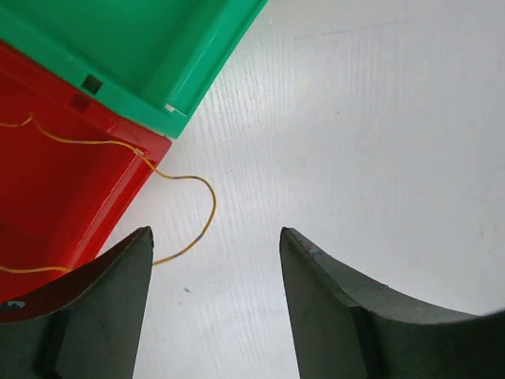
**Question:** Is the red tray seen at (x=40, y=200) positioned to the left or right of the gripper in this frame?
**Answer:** Left.

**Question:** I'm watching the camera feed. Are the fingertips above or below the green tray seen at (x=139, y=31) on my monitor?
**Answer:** Below.

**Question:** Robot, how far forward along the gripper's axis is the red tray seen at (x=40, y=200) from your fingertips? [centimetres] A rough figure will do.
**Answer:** Approx. 7 centimetres.

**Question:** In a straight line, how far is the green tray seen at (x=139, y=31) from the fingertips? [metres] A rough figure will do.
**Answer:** Approx. 0.14 metres.

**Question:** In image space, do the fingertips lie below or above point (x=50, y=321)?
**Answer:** Above.

